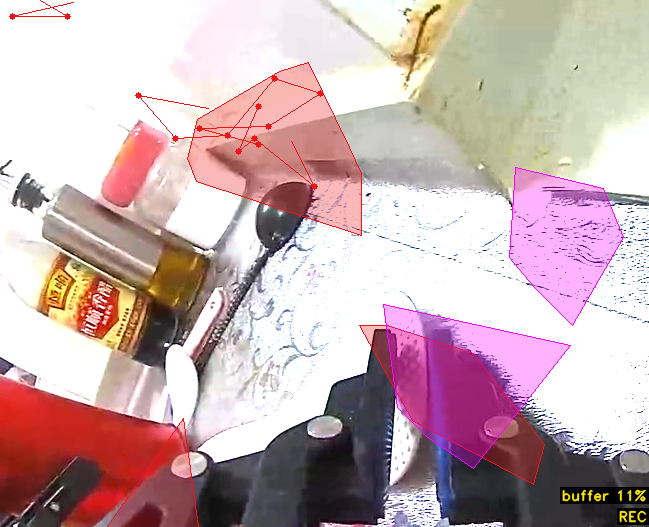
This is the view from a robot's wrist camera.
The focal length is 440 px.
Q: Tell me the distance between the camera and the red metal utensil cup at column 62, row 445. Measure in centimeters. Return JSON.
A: {"estimate_cm": 21.5}
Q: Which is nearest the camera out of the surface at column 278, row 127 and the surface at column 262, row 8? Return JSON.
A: {"estimate": "surface at column 262, row 8"}
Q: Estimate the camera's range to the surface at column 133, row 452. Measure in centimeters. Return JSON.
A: {"estimate_cm": 24.6}
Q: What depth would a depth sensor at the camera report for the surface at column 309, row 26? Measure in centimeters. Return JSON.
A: {"estimate_cm": 14.3}
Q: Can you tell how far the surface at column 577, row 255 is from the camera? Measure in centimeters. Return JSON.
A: {"estimate_cm": 11.4}
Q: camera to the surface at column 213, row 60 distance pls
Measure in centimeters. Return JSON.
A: {"estimate_cm": 22.6}
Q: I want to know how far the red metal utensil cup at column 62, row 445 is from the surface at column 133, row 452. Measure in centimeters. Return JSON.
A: {"estimate_cm": 4.8}
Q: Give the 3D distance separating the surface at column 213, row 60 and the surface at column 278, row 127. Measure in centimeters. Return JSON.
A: {"estimate_cm": 5.6}
